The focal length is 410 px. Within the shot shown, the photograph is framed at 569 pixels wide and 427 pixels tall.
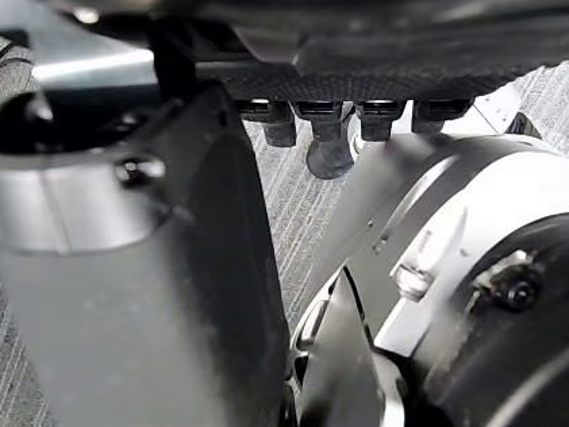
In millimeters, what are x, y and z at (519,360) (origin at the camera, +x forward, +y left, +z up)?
(62, -39, -24)

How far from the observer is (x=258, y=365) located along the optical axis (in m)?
0.070

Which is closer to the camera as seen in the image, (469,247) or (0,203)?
(0,203)

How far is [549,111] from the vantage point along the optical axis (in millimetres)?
519

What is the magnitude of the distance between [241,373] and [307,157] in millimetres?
540

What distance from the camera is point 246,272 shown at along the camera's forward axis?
67 mm

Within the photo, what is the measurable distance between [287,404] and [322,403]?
1.2cm

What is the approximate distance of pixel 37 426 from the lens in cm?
79.0

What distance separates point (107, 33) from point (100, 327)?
0.037 meters

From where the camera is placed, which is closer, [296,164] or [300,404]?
[300,404]

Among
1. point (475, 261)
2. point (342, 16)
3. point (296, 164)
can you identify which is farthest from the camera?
point (296, 164)

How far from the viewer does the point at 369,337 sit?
0.297 feet

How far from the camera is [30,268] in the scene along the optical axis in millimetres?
54

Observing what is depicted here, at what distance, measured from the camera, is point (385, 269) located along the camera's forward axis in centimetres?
10.2

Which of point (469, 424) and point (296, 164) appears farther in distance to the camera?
point (296, 164)

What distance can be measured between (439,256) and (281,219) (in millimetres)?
542

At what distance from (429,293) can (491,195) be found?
0.093 ft

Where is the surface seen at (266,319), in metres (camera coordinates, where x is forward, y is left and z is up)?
(0.072, 0.003, -0.019)

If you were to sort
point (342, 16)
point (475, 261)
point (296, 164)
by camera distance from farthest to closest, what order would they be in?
point (296, 164) → point (475, 261) → point (342, 16)

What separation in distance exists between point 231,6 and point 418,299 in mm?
68

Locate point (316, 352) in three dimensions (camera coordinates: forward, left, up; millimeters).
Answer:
(112, -9, -38)

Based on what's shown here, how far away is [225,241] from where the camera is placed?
62mm

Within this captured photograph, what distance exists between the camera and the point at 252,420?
0.228 feet
